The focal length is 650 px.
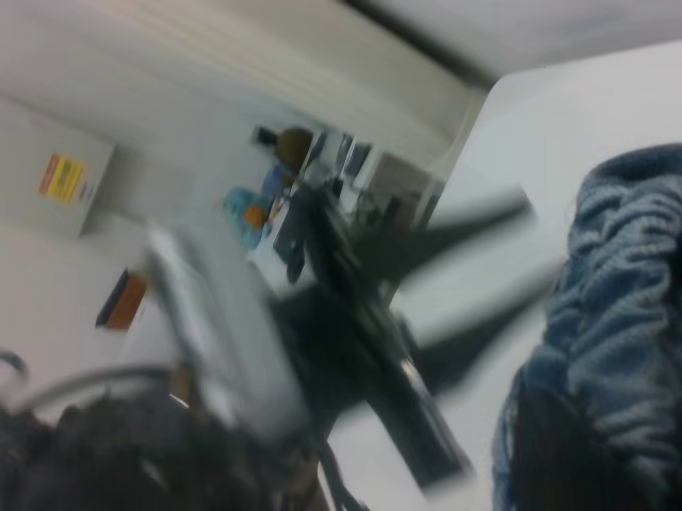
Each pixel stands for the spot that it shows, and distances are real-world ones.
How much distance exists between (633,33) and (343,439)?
1.820 feet

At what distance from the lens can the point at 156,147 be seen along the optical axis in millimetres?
2533

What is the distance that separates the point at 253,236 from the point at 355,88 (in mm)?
1563

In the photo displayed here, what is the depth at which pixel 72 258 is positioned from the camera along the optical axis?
261.0 centimetres

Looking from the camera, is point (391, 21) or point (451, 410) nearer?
point (451, 410)

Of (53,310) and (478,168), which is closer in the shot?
(478,168)

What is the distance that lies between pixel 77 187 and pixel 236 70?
1.949 meters

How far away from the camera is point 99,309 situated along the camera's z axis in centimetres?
269.3

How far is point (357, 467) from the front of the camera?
752mm

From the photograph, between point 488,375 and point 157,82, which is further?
point 157,82

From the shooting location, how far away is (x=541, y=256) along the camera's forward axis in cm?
56.3

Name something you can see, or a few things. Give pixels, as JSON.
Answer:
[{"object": "ruffled waistband", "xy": [623, 287]}]

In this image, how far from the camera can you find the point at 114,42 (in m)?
2.382

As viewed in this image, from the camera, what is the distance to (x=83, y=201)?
100.47 inches

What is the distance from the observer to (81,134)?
2.485 m

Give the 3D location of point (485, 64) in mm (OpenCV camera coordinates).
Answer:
(200, -265, 871)

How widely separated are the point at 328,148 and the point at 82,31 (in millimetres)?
1121

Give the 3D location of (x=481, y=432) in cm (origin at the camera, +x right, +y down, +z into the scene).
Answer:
(12.7, 14.9, 56.6)
